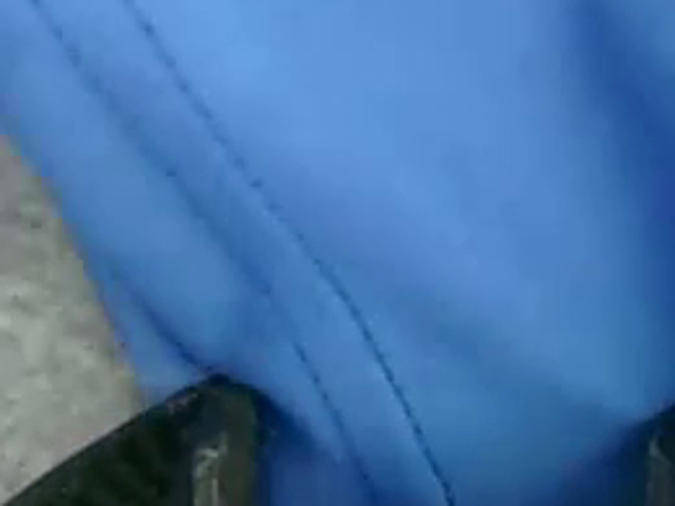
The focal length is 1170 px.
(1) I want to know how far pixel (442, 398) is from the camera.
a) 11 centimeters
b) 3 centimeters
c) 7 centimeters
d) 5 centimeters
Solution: a
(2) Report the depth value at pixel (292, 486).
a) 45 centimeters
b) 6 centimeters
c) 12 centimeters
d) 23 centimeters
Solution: c
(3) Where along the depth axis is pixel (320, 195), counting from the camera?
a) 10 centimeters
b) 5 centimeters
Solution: a
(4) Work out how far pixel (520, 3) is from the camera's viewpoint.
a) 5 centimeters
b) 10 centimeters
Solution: b
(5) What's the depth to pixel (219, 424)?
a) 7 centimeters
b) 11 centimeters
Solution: b
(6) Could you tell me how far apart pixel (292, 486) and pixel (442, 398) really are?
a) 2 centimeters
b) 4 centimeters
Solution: a
